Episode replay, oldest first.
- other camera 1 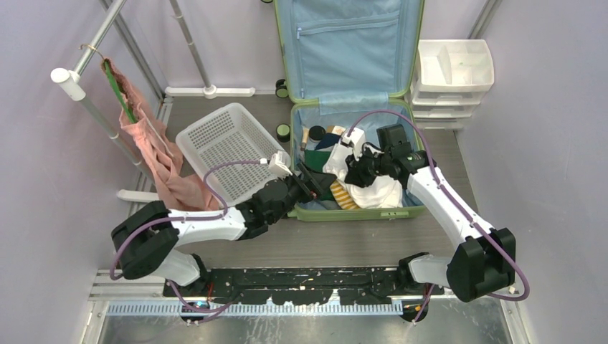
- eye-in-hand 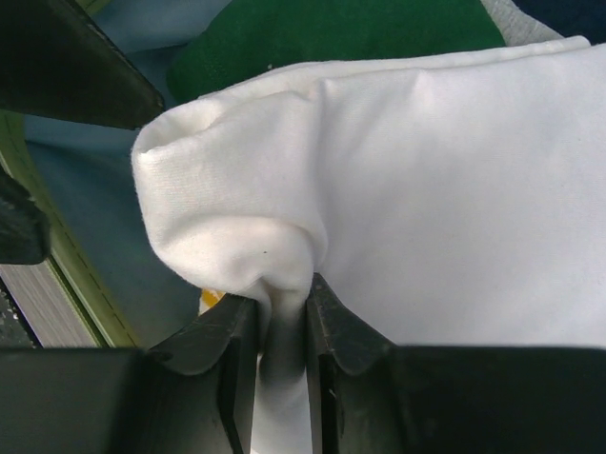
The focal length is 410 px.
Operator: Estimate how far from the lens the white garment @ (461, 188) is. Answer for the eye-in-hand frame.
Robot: 15.9 cm.
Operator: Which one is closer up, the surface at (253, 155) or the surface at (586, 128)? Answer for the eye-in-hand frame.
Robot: The surface at (253, 155).
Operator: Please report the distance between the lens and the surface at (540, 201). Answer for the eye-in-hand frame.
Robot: 16.4 cm.
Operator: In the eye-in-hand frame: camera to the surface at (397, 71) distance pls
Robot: 15.8 cm.
